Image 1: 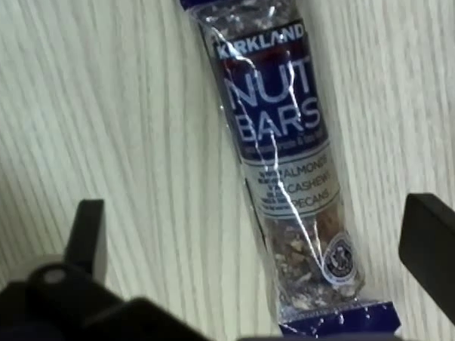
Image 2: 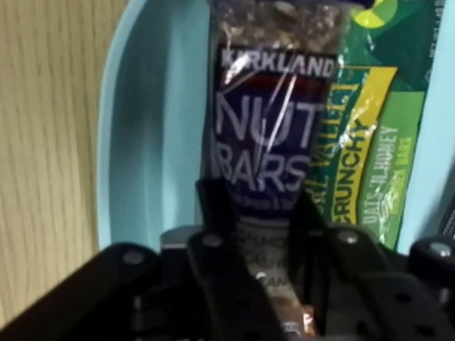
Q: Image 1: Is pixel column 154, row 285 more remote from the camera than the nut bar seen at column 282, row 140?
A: yes
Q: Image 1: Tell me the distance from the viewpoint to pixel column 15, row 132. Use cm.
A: 21.7 cm
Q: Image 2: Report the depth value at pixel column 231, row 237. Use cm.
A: 12.4 cm
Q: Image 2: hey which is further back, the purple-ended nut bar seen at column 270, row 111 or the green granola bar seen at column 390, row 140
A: the green granola bar
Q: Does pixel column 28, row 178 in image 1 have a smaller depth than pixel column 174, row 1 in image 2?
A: no
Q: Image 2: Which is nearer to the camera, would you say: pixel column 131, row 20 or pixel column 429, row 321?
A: pixel column 429, row 321
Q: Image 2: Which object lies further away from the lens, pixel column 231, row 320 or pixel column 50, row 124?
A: pixel column 50, row 124
